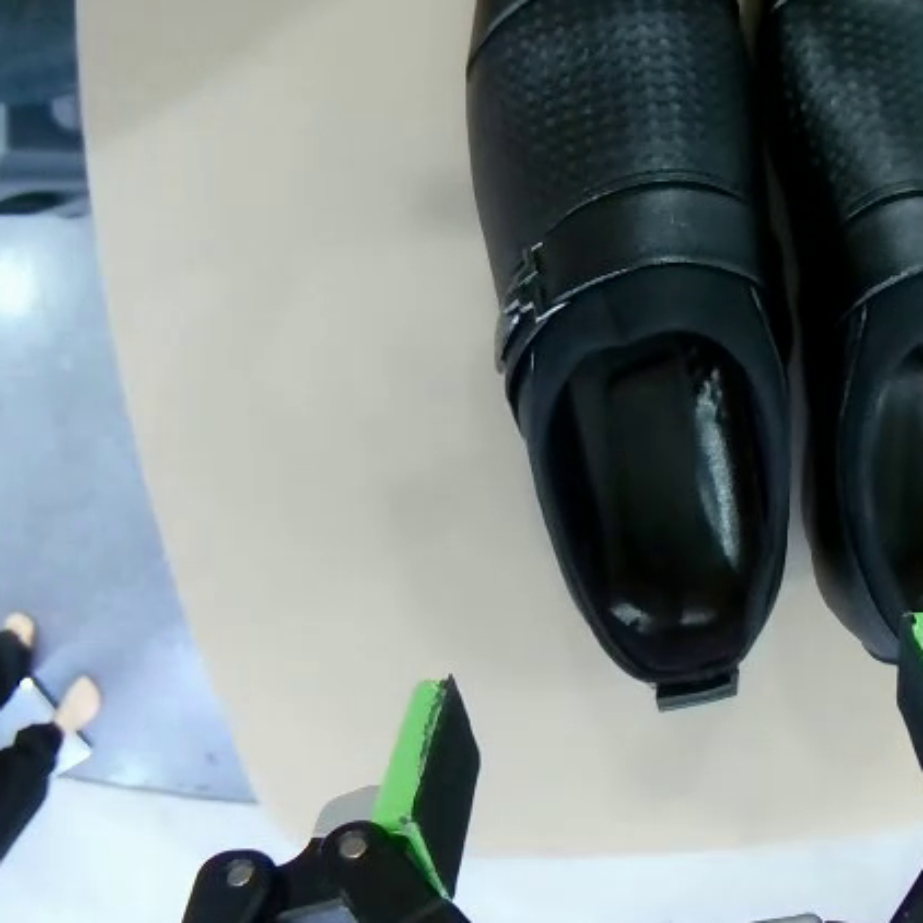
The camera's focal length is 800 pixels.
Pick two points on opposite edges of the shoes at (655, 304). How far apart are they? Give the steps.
Actual size ≈ 7.3 cm
Edges: (499, 326), (774, 289)
Apparent size = √((774 - 499)² + (326 - 289)²) = 277 px
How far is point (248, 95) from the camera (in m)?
0.253
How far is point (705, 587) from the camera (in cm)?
20.3
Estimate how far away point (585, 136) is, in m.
0.193
